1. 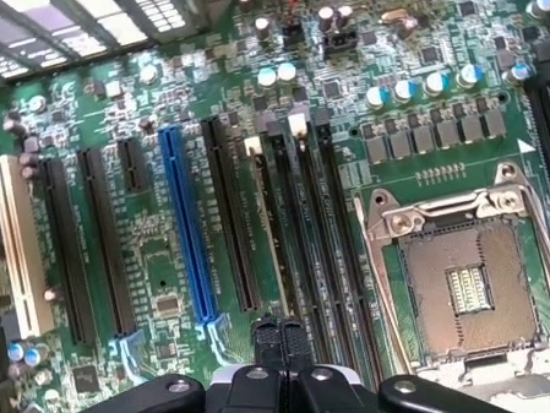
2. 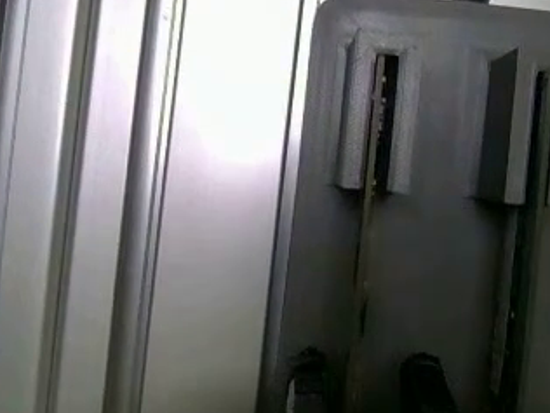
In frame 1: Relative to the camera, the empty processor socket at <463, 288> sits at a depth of 21.9 cm.
